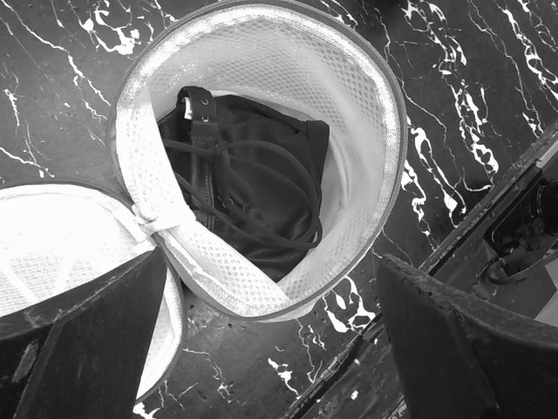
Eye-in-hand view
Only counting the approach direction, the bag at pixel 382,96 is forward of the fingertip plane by 9 cm.
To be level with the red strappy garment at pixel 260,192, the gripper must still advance 10 cm.
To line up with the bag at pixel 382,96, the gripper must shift right.
